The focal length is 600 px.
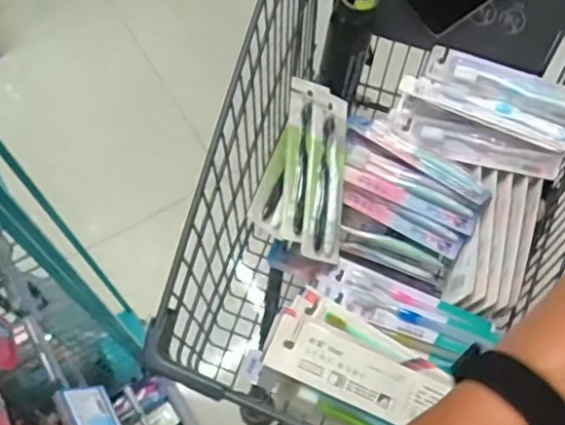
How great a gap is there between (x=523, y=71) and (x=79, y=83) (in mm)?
1250

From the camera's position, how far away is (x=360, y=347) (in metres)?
0.656

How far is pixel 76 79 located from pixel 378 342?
1303 mm

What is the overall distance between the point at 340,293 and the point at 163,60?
2.788 ft

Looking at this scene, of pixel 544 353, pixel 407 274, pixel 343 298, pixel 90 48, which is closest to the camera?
pixel 544 353

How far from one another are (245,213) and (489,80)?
410 mm

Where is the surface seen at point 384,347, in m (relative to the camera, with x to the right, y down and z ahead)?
(0.120, 0.158, 0.707)

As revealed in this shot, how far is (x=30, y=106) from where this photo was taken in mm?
1716

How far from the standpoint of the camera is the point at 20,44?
5.341 ft

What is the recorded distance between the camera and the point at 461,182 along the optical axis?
830mm

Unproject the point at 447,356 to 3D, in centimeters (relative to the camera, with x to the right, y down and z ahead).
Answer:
(19.4, 16.9, 70.6)

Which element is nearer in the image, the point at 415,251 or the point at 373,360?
the point at 373,360

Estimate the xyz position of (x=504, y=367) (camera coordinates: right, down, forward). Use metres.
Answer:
(0.106, 0.074, 0.288)

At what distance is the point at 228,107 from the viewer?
2.006 feet

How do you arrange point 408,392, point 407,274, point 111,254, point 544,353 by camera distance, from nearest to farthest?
1. point 544,353
2. point 408,392
3. point 407,274
4. point 111,254

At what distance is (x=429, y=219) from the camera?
819 mm

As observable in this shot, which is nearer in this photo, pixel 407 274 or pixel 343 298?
pixel 343 298

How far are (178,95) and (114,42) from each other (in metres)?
0.386

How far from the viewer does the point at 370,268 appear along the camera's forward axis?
79.7 centimetres

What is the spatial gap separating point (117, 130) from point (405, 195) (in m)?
1.155

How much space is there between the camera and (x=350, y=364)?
655 mm

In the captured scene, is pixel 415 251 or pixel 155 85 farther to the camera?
pixel 155 85

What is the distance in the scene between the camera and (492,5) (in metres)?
0.805
